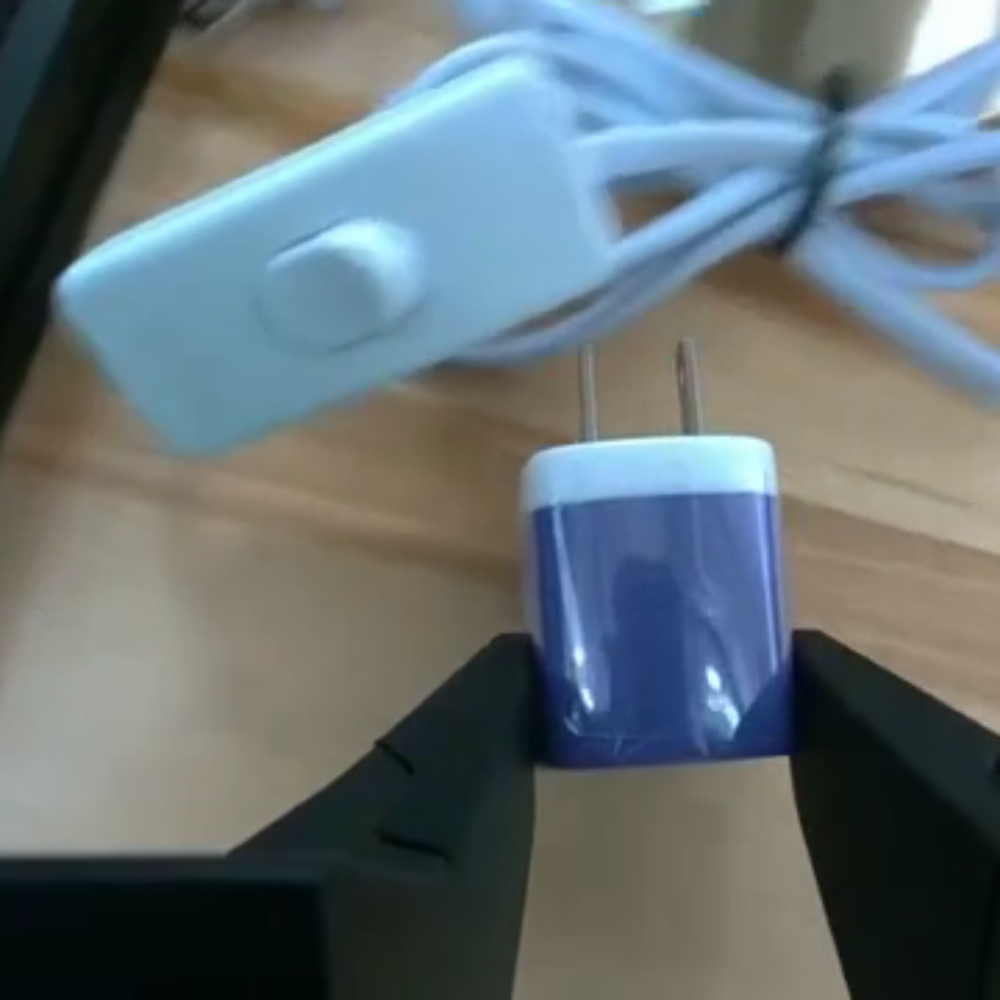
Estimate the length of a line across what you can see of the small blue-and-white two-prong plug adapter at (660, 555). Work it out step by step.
True size: about 2.7 cm
Endpoints: (528, 567), (780, 546)
Apparent size = sqrt((780 - 528)^2 + (567 - 546)^2) = 253 px
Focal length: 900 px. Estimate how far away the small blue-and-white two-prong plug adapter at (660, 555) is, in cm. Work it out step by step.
Distance = focal length * true size / apparent size = 900 * 2.7 / 253 = 9.6 cm
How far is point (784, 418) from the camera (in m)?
0.132
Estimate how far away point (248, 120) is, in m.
0.139
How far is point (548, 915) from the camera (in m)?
0.119
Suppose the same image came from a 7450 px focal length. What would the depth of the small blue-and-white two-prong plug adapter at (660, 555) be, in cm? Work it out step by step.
Distance = focal length * true size / apparent size = 7450 * 2.7 / 253 = 79.5 cm
